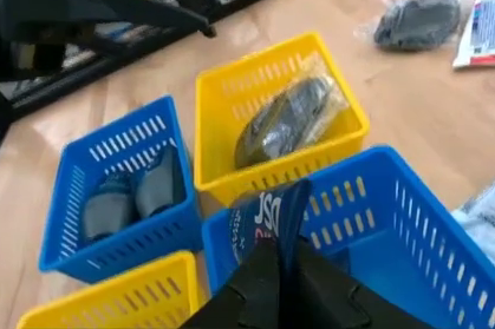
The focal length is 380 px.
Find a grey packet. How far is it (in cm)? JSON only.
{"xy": [287, 117], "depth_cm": 28.4}
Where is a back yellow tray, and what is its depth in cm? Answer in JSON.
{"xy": [344, 107], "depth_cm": 23.8}
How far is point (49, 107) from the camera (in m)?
0.607
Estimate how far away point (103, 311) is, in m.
0.206
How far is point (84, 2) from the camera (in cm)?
15.4
